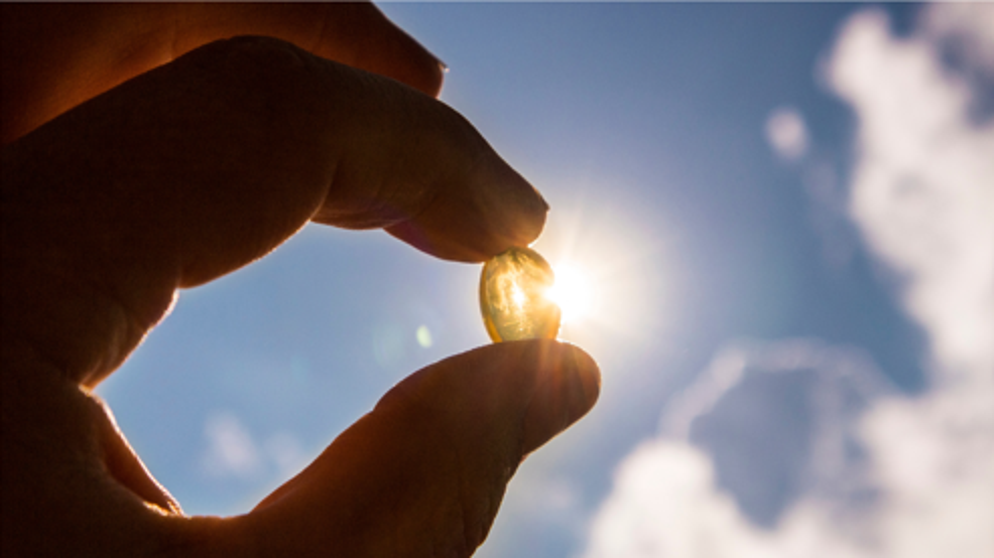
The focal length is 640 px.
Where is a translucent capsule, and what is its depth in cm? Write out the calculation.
Pixel: (519, 297)
Endpoints: (511, 248), (525, 337)
Span in the image = √((525 - 511)² + (337 - 248)²) = 90 px
Physical span ≈ 1.3 cm
Depth = focal length × physical span / span in the image = 640 × 1.3 / 90 = 9.2 cm
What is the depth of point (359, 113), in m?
0.062
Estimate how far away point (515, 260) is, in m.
0.089
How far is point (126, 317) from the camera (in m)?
0.047
